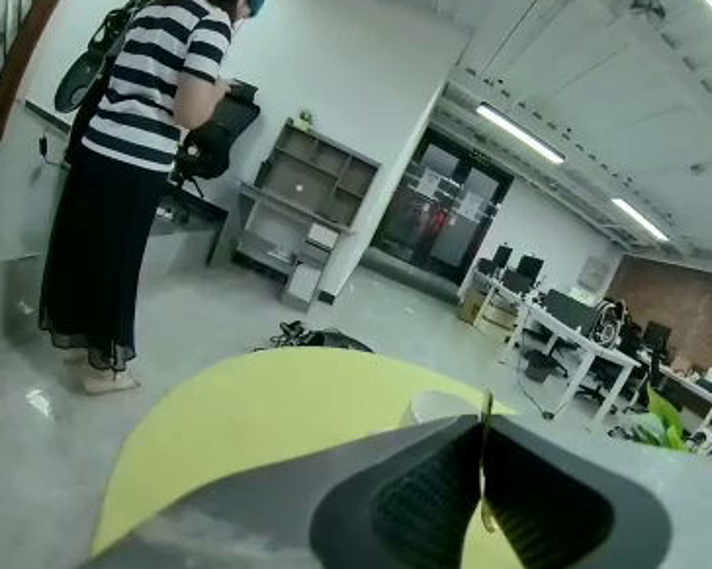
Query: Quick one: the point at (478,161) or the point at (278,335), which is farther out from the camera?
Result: the point at (478,161)
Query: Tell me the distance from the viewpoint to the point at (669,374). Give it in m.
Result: ~2.26 m
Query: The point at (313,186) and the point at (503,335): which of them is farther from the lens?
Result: the point at (503,335)
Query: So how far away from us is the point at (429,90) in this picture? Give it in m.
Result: ~2.27 m
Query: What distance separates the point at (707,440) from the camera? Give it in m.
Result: ~1.40 m
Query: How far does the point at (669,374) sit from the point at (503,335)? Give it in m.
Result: ~2.36 m
